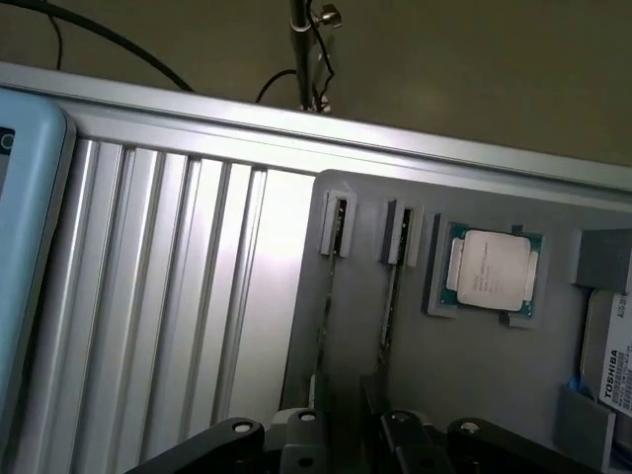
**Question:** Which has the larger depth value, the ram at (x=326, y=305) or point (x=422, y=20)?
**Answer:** point (x=422, y=20)

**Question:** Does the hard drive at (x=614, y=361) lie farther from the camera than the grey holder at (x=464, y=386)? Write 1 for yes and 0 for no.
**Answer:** 0

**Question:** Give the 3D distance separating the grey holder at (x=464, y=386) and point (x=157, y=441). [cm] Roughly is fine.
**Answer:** 19 cm

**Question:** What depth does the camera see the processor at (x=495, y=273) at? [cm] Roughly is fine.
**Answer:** 22 cm

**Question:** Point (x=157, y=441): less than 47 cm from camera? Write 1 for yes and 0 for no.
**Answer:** 1

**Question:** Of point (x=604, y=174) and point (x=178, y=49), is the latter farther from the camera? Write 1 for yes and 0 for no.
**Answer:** 1

